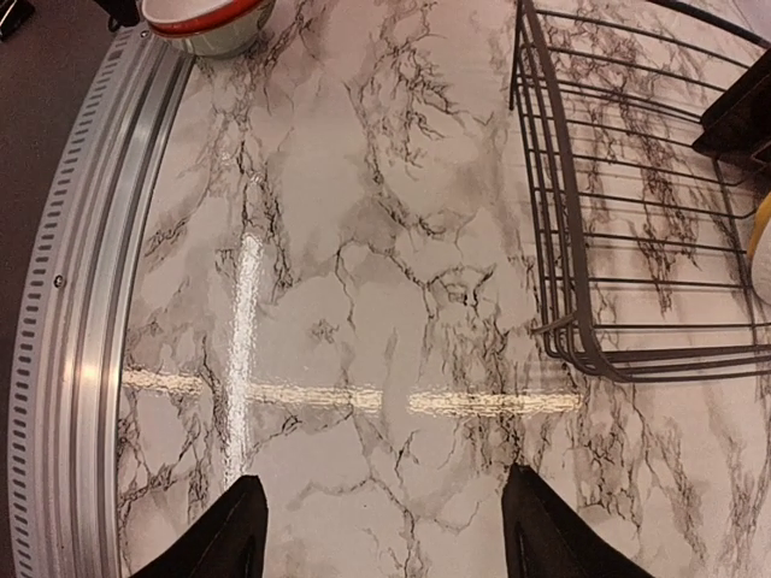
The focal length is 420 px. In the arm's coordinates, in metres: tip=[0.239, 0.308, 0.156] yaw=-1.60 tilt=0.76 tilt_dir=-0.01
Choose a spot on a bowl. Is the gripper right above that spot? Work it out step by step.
Bowl: pixel (218, 29)
Where the gripper would land: (385, 445)
Offset right in the image ≈ -0.121 m
Offset up in the image ≈ 0.283 m
Image right, in the arm's axes = (cos(yaw), sin(yaw)) = (cos(-1.60), sin(-1.60)) = (-0.029, -1.000)
Image up, in the arm's axes = (-sin(yaw), cos(yaw)) = (1.000, -0.029)
Move = offset right × image right + offset up × image up = -0.121 × (-0.029, -1.000) + 0.283 × (1.000, -0.029) = (0.287, 0.113) m
Target = tip + move = (0.239, 0.308) + (0.287, 0.113) = (0.526, 0.421) m
Length of the move = √(0.287² + 0.113²) = 0.308 m
Lined up (within 0.02 m)? 0.308 ≥ 0.02, so no
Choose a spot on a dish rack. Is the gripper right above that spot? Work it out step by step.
Dish rack: pixel (648, 301)
Where the gripper would land: (385, 445)
Offset right in the image ≈ 0.188 m
Offset up in the image ≈ 0.084 m
Image right, in the arm's axes = (cos(yaw), sin(yaw)) = (cos(-1.60), sin(-1.60)) = (-0.029, -1.000)
Image up, in the arm's axes = (-sin(yaw), cos(yaw)) = (1.000, -0.029)
Move = offset right × image right + offset up × image up = 0.188 × (-0.029, -1.000) + 0.084 × (1.000, -0.029) = (0.079, -0.190) m
Target = tip + move = (0.239, 0.308) + (0.079, -0.190) = (0.318, 0.118) m
Length of the move = √(0.079² + (-0.190)²) = 0.206 m
Lined up (within 0.02 m)? 0.206 ≥ 0.02, so no
